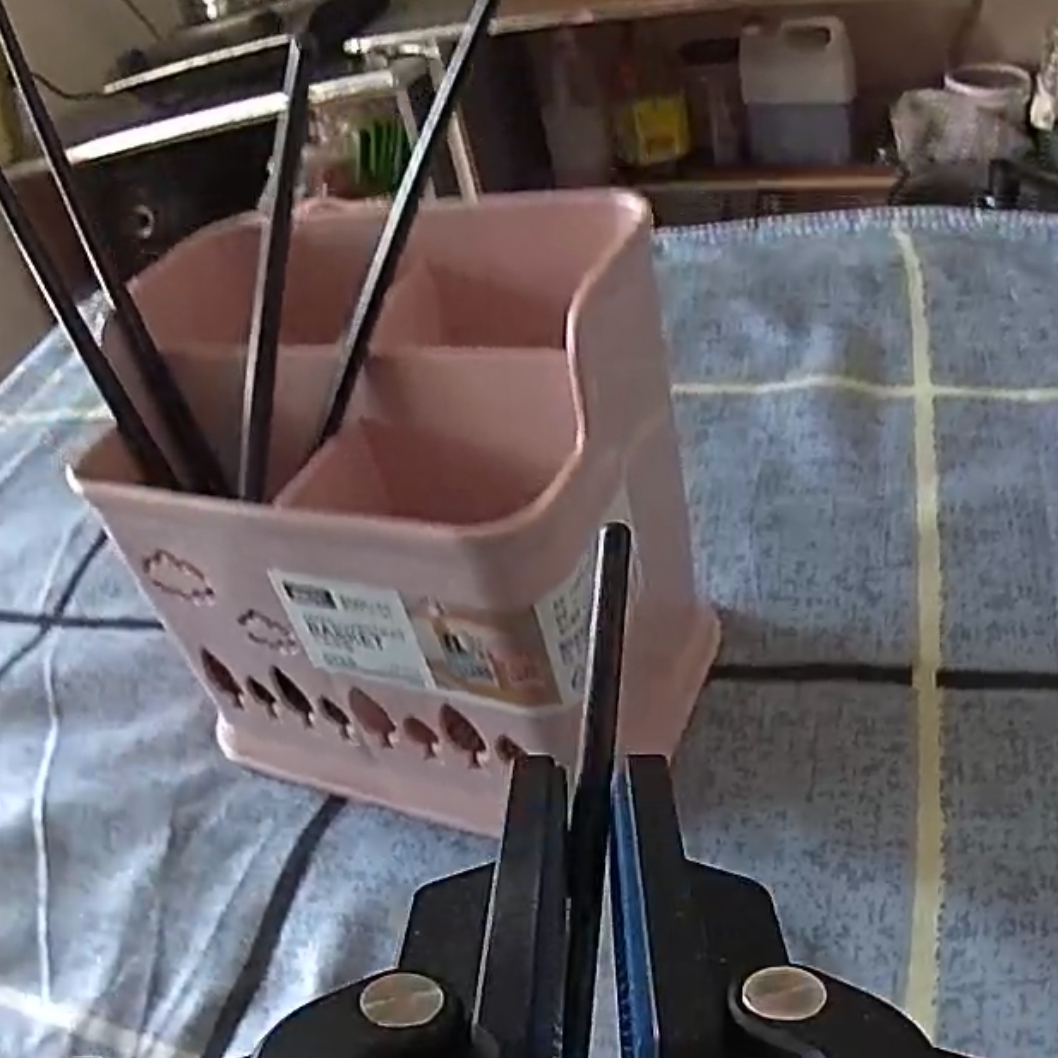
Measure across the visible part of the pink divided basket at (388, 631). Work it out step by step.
Physical size ≈ 17.6 cm
Opposite edges: (338, 205), (440, 822)
Apparent size = √((440 - 338)² + (822 - 205)²) = 625 px
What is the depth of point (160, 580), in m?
0.270
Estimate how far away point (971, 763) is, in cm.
25.9
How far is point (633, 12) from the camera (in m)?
1.044
